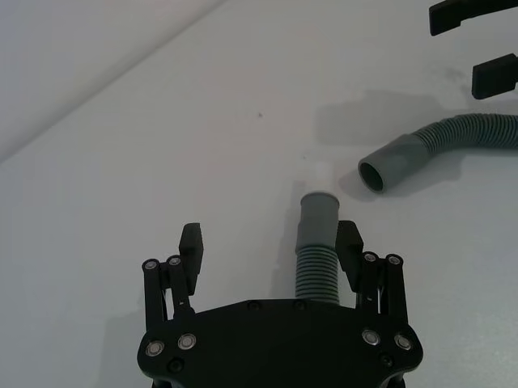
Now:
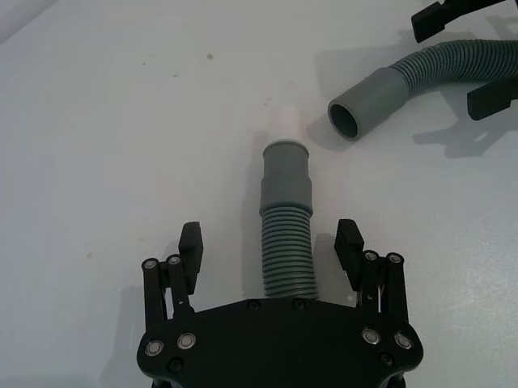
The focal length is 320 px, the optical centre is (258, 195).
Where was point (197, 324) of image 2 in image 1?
on the gripper
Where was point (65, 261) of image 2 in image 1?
hidden
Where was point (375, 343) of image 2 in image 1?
on the gripper
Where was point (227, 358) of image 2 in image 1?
on the gripper
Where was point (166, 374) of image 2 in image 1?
on the gripper
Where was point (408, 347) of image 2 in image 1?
on the gripper
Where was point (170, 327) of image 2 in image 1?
on the gripper
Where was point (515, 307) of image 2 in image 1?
out of view
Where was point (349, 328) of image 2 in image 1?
on the gripper
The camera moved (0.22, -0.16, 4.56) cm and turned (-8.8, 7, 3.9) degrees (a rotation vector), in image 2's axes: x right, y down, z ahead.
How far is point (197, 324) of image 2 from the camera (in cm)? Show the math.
In image 1: it moves with the camera, so can't triangulate
Depth ≈ 9.0 cm
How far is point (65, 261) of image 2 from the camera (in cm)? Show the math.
In image 1: hidden, so can't triangulate
Depth ≈ 14.7 cm
